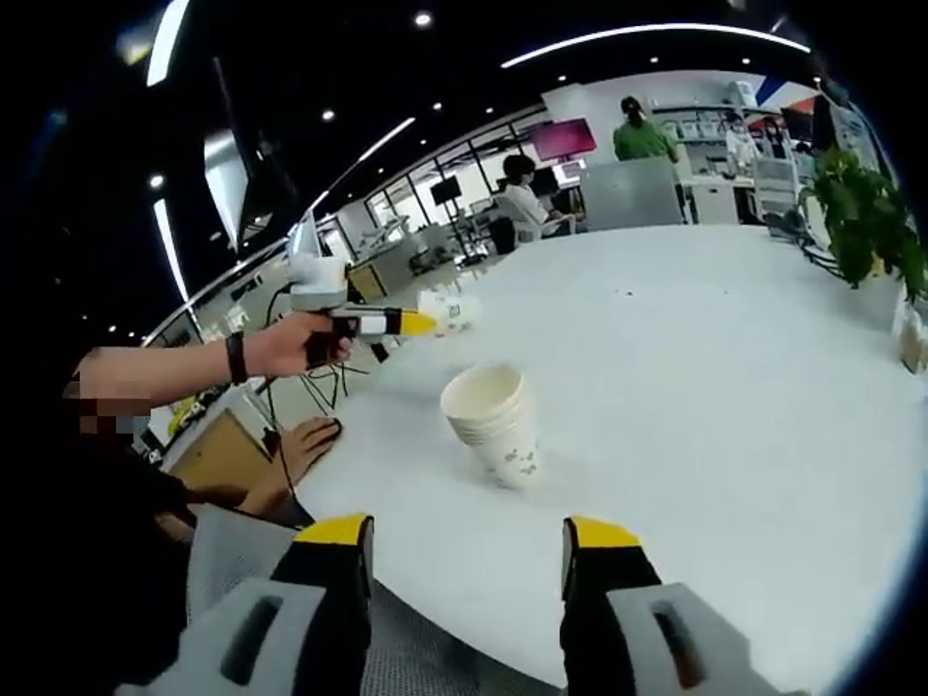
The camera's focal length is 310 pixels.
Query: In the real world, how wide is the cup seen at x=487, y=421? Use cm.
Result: The cup seen at x=487, y=421: about 6.6 cm.
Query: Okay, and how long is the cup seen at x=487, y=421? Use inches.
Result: It comes to about 5.0 in.
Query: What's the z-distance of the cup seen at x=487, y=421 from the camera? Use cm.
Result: 23.2 cm.
